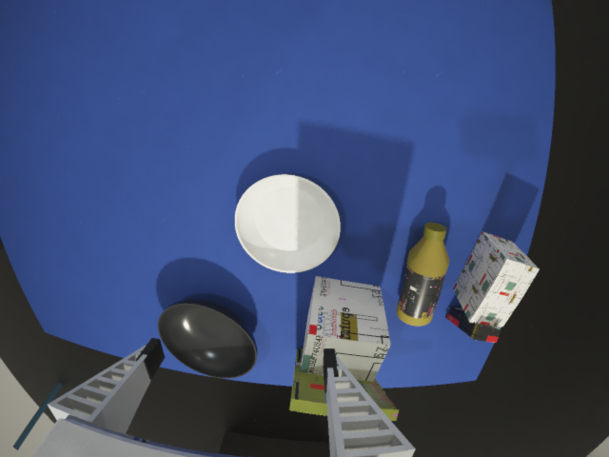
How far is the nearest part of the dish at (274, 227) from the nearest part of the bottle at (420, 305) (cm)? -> About 10.1 cm
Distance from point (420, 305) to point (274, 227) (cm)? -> About 23.4 cm
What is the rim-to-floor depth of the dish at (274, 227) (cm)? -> About 2.2 cm
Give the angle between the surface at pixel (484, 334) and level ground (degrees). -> About 22°
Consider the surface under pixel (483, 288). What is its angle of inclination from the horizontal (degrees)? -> About 89°
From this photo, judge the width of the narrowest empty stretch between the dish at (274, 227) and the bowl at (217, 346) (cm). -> About 10.1 cm
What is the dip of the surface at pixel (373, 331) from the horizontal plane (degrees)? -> About 90°
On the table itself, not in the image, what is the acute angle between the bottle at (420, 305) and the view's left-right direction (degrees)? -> About 89°
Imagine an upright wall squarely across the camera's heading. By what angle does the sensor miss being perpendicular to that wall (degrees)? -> About 25°
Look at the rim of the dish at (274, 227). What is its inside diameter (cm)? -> About 13.7 cm
